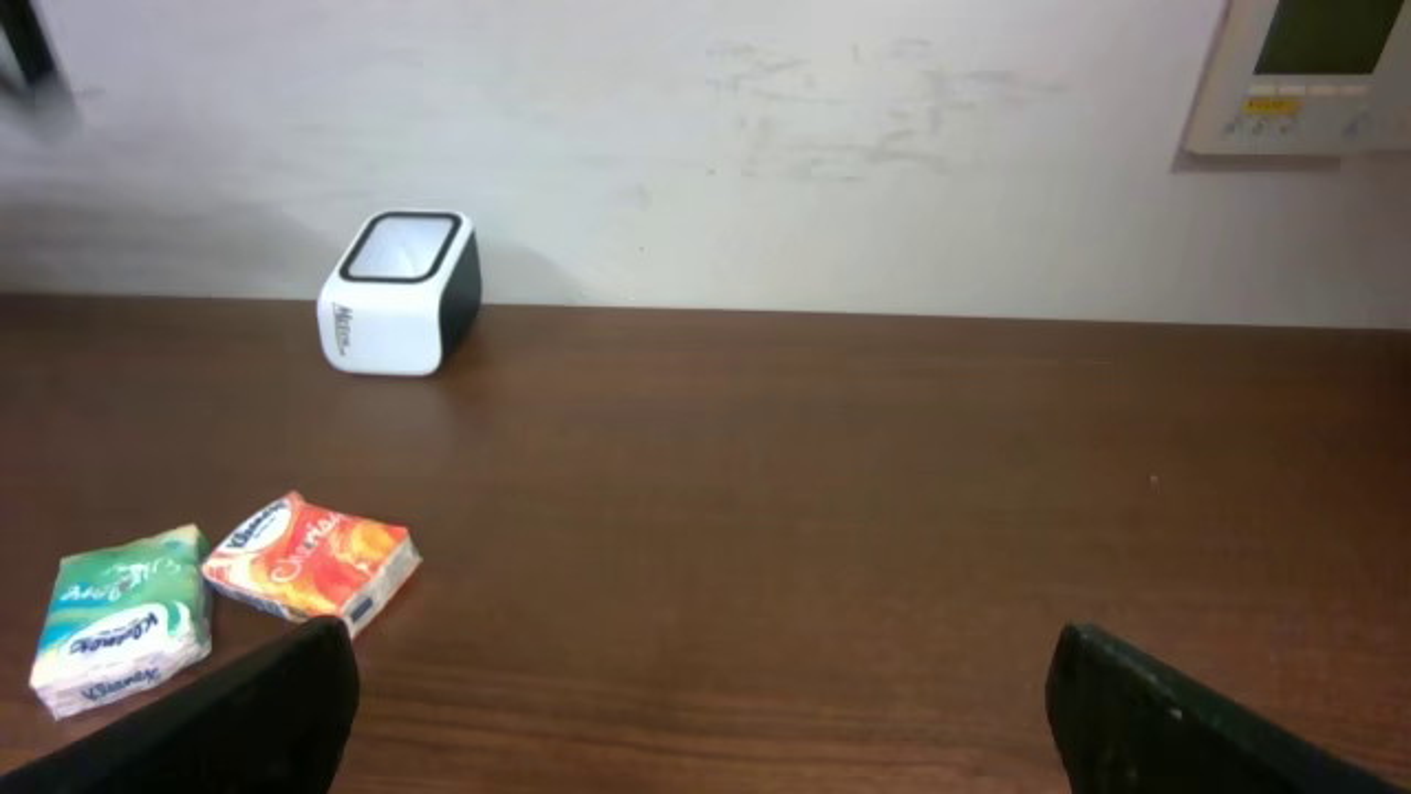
Q1. width of the orange packet at <311, 561> less than 0.07 metres? Yes or no?
A1. yes

Q2. Holding the camera still, in which sideways direction must the orange packet at <311, 561> be moved to be centred in the image?
A2. right

Q3. Please say which way the green packet at <124, 636> must be moved horizontally for it to be centred in this photo.
A3. right

